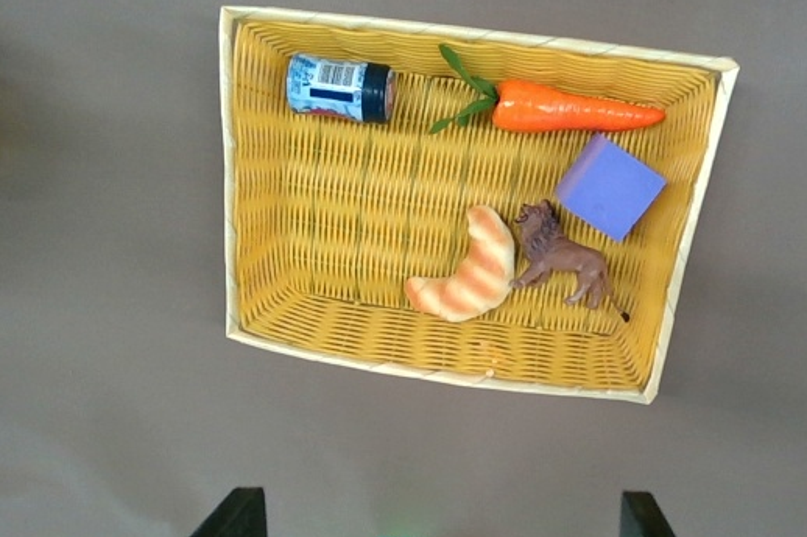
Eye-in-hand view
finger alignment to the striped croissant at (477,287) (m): right by 0.003; up by 0.016
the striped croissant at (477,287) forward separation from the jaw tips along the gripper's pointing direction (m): 0.369
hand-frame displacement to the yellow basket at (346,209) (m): left by 0.116; up by 0.084; forward by 0.401
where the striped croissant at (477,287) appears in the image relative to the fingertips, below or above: above
